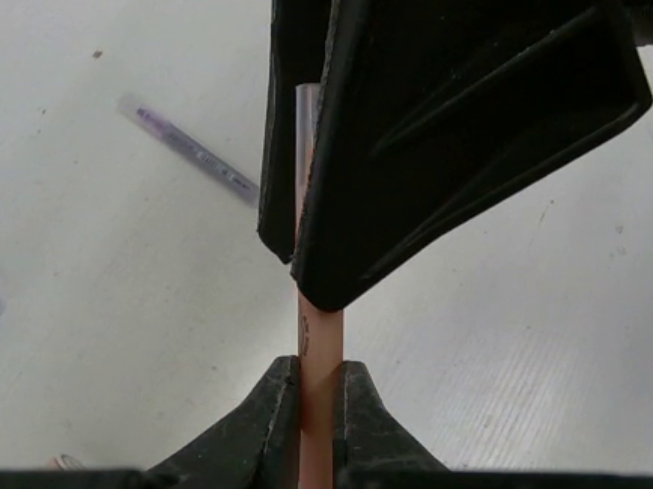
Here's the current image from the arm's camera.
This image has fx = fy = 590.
Estimate how far the thin purple pen at 191,152 sits to the left or right of the gripper tips. [cm]
9.6 centimetres left
Along the approach direction, how far is the thin purple pen at 191,152 past the fingertips? [cm]
24.0 centimetres
Report fingertip-to-thin pink pen at 321,378 range. [cm]
0.6 centimetres
